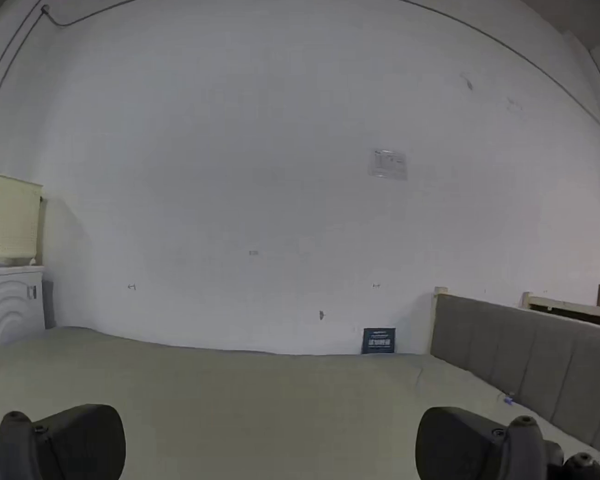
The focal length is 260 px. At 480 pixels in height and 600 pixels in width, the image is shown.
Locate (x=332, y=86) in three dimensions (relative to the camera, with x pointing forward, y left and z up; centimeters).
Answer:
(135.3, -20.1, 88.4)

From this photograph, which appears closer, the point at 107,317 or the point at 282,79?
the point at 107,317

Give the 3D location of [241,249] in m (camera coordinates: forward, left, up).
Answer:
(1.212, 0.275, -0.040)

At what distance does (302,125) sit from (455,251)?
3.500 ft

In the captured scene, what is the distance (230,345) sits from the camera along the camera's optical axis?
1.152 meters

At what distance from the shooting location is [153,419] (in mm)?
463

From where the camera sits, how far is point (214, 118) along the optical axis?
49.80 inches

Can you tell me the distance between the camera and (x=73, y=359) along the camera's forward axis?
661mm

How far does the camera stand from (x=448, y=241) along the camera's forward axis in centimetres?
132.0

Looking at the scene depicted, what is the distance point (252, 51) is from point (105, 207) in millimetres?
1243

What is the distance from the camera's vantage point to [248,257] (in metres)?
1.211

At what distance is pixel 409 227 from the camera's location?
4.283 feet

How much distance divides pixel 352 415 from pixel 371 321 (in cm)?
67.7

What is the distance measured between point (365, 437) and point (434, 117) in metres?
1.681

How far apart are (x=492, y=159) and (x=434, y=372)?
1.422 metres

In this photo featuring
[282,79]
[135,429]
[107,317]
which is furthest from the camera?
[282,79]

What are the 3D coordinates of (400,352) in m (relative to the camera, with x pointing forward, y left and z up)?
(1.229, -0.540, -0.572)

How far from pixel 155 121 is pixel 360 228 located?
1.247m

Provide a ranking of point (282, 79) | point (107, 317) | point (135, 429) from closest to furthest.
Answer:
1. point (135, 429)
2. point (107, 317)
3. point (282, 79)

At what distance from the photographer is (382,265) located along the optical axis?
1.270 m

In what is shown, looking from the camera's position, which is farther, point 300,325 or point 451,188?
point 451,188

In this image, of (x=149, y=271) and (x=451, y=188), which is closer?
(x=149, y=271)

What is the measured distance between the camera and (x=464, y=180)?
4.516 feet
